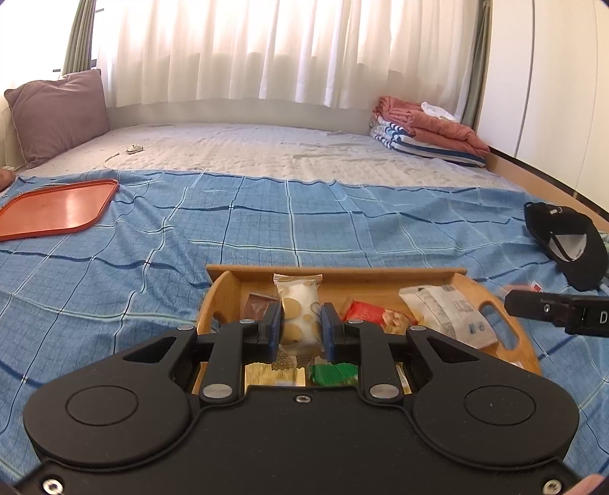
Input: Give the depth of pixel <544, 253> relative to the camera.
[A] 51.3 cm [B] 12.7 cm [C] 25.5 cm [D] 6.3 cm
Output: [A]
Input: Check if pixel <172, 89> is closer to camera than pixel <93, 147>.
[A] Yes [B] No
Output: [B]
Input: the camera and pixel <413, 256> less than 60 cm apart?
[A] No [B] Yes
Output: [B]
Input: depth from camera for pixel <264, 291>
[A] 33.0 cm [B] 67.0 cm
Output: [A]
